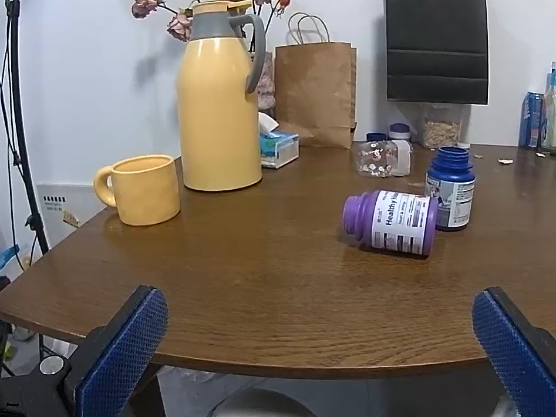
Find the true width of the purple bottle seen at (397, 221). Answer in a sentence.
In reality, the purple bottle seen at (397, 221) is 60 mm wide.
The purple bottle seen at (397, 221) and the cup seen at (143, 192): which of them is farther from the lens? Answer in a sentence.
Comparing the purple bottle seen at (397, 221) with the cup seen at (143, 192), the object at greater depth is the cup.
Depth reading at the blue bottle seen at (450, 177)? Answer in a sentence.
The estimated depth of the blue bottle seen at (450, 177) from the camera is 409 mm.
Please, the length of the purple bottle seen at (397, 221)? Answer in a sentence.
The real-world length of the purple bottle seen at (397, 221) comes to approximately 98 mm.
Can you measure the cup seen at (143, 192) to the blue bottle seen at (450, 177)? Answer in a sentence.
Taking depth into account, the cup seen at (143, 192) and the blue bottle seen at (450, 177) are 380 mm apart.
